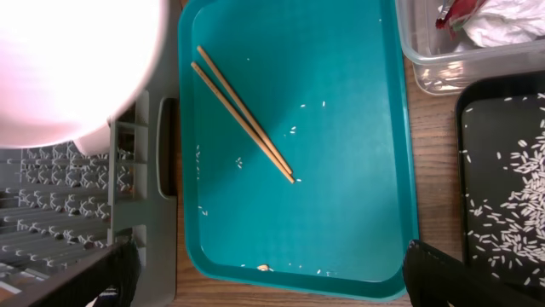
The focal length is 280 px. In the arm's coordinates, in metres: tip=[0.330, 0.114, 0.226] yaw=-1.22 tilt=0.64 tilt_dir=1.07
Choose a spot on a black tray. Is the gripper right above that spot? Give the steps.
Black tray: pixel (502, 122)
Going straight down, the gripper lands at: (364, 192)
Error right in the image: about 0.122 m
Error up in the image: about 0.069 m
Image right, in the arm's axes = (cos(yaw), sin(yaw)) = (cos(-1.22), sin(-1.22)) = (0.344, -0.939)
Image up, in the arm's axes = (-sin(yaw), cos(yaw)) = (0.939, 0.344)
Move = error right * image right + error up * image up = 0.122 * (0.344, -0.939) + 0.069 * (0.939, 0.344) = (0.107, -0.091) m
Goal = tip + move = (0.330, 0.114) + (0.107, -0.091) = (0.437, 0.023) m
Distance to move = sqrt(0.107^2 + (-0.091)^2) = 0.140 m
Lined up (within 0.02 m)? 0.140 >= 0.02, so no
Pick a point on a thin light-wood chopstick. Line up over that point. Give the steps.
Thin light-wood chopstick: pixel (201, 72)
Going straight down, the gripper lands at: (364, 192)
Error right in the image: about -0.230 m
Error up in the image: about 0.165 m
Image right, in the arm's axes = (cos(yaw), sin(yaw)) = (cos(-1.22), sin(-1.22)) = (0.344, -0.939)
Image up, in the arm's axes = (-sin(yaw), cos(yaw)) = (0.939, 0.344)
Move = error right * image right + error up * image up = -0.230 * (0.344, -0.939) + 0.165 * (0.939, 0.344) = (0.076, 0.273) m
Goal = tip + move = (0.330, 0.114) + (0.076, 0.273) = (0.406, 0.387) m
Distance to move = sqrt(0.076^2 + 0.273^2) = 0.283 m
Lined up before the move (within 0.02 m)? 0.283 >= 0.02, so no
